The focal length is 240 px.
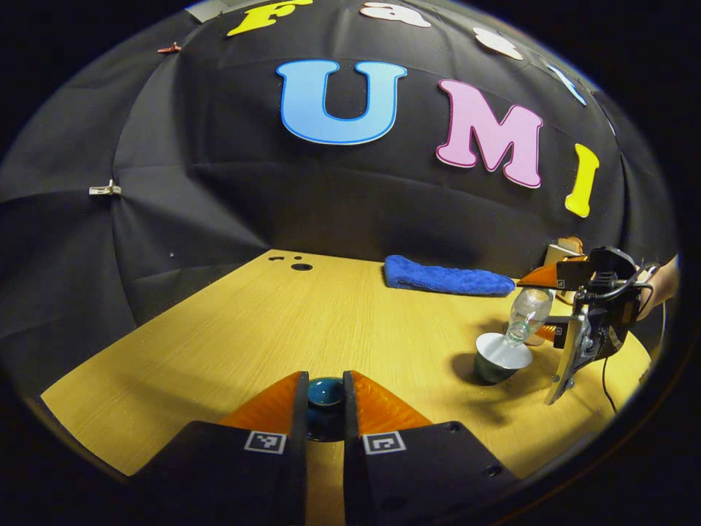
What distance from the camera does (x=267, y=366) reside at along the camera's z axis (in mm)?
221

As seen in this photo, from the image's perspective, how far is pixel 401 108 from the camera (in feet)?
1.523

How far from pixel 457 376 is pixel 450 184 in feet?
1.729

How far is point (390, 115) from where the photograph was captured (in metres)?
0.473

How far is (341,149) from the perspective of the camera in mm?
527

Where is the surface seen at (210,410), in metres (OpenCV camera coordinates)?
(-0.118, 0.150, 0.138)

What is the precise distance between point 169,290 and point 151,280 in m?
0.072

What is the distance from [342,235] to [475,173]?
437mm

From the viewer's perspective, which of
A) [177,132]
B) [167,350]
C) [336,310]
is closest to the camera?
[167,350]

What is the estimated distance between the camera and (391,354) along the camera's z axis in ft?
0.913

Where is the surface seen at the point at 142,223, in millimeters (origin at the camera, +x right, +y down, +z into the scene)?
(-573, -130, 445)

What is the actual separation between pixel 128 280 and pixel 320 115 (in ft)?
2.407

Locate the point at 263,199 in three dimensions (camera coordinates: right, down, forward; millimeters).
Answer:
(-244, -207, 604)

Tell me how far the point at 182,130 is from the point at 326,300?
0.698m

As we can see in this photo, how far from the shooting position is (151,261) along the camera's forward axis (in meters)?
0.490

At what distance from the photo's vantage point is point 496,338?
0.246 meters

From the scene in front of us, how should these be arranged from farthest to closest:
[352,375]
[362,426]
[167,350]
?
[167,350] > [352,375] > [362,426]

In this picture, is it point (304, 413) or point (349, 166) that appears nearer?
point (304, 413)

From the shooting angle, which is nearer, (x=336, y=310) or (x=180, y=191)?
(x=336, y=310)

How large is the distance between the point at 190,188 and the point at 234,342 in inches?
22.60

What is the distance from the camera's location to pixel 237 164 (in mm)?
541

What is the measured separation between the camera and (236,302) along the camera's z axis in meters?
0.359
